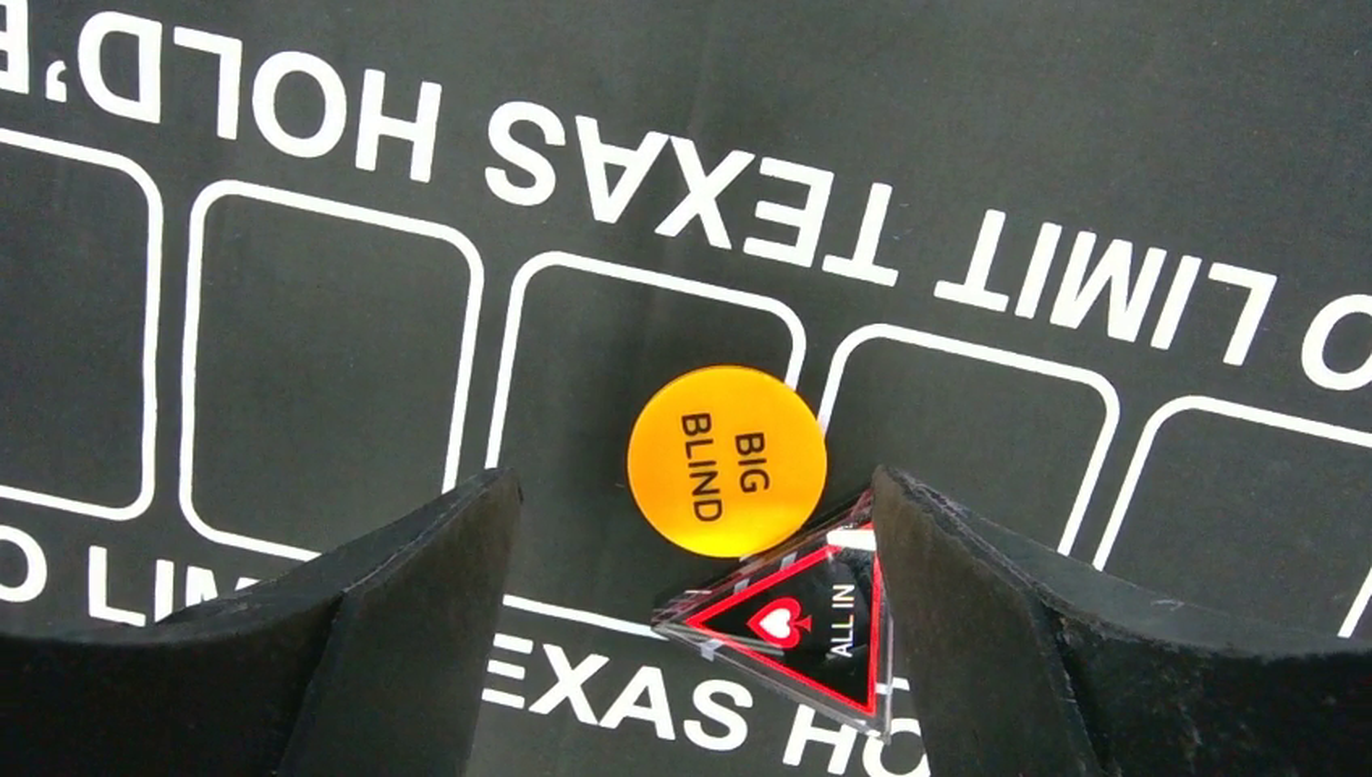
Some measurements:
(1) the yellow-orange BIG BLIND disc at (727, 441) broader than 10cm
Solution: no
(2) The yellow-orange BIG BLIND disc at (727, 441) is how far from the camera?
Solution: It's 6.7in away.
